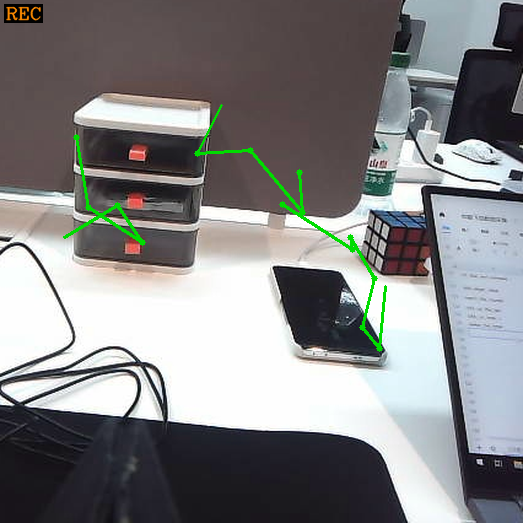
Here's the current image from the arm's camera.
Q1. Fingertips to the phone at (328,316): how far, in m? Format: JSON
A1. {"value_m": 0.441}

